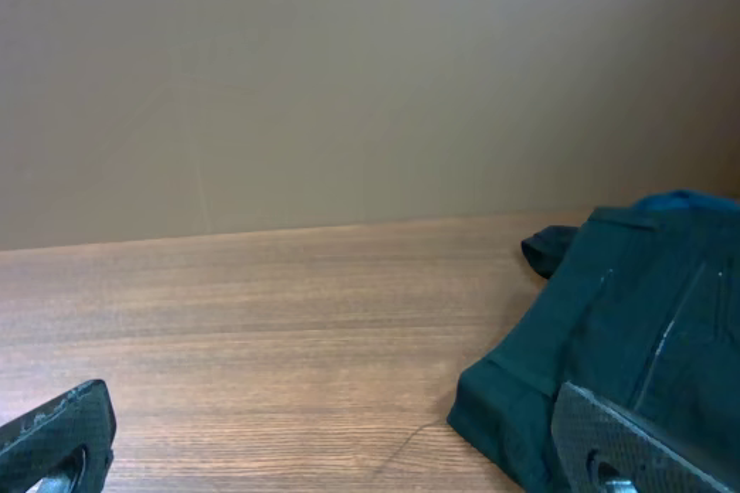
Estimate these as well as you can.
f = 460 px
Input: How far does the hand have to reach forward to get level with the dark garment @ <662, 322>? Measure in millimeters.
Output: 162 mm
Input: Lateral offset, tool tip to the dark garment @ <662, 322>? Measure in millimeters.
Output: 194 mm right
